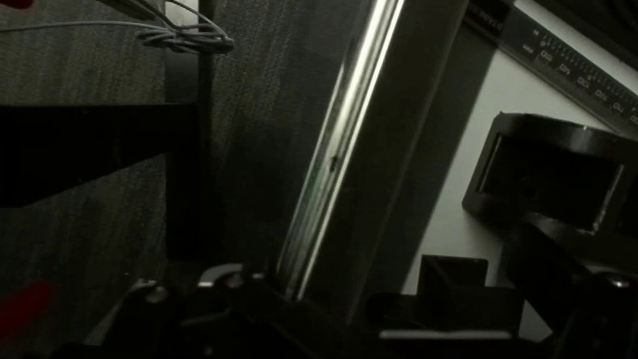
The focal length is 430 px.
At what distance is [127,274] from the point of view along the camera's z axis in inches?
40.02

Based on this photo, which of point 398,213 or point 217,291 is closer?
point 217,291

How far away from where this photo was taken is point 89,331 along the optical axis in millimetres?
1044

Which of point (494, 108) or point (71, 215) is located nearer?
point (494, 108)

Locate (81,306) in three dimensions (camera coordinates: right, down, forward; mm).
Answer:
(-569, 305, 1027)

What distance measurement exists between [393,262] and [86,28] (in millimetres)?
938

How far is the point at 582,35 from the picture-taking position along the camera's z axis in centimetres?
19.1

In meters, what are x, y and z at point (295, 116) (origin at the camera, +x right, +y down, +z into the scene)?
(-0.053, -0.144, 0.979)

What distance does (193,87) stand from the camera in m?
0.880

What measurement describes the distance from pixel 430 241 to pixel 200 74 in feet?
2.636

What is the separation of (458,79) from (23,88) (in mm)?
1006

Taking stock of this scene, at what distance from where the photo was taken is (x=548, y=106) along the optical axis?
0.642ft

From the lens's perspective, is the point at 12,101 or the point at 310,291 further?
the point at 12,101

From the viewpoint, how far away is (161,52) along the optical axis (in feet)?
2.997

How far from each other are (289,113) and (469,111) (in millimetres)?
804

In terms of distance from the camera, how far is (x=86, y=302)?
1026 millimetres

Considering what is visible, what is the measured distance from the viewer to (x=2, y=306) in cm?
30.2

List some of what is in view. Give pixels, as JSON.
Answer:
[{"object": "dull black block", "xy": [617, 202]}, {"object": "drawer", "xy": [400, 157]}]
